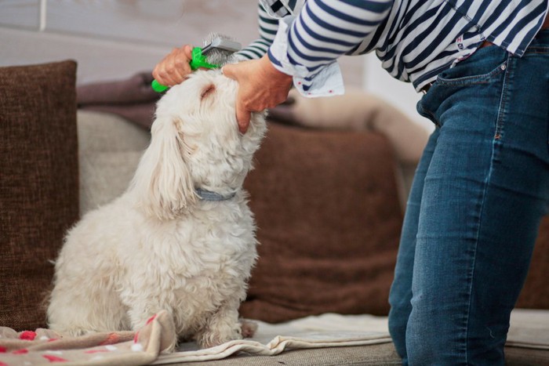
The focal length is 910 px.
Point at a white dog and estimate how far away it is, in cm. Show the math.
Pixel: (170, 228)
Opposite edges: (116, 329), (236, 85)
Span in pixels = sqrt((236 - 116)**2 + (329 - 85)**2) = 272 px
Real span ~ 41.8 cm
Depth = focal length * real span / span in pixels = 910 * 41.8 / 272 = 139.8 cm
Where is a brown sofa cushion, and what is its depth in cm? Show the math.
Pixel: (322, 223)
Opposite edges: (313, 313), (332, 132)
Span in pixels = sqrt((332 - 313)**2 + (313 - 132)**2) = 182 px
Real span ~ 39.8 cm
Depth = focal length * real span / span in pixels = 910 * 39.8 / 182 = 199.0 cm
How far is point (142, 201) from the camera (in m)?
1.36
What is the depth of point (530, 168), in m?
1.20
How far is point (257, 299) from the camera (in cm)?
181.6
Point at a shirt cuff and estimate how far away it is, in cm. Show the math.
Pixel: (301, 72)
Opposite edges: (274, 39), (337, 95)
Span in pixels = sqrt((337 - 274)**2 + (95 - 39)**2) = 84 px
Real span ~ 11.4 cm
Depth = focal length * real span / span in pixels = 910 * 11.4 / 84 = 123.5 cm
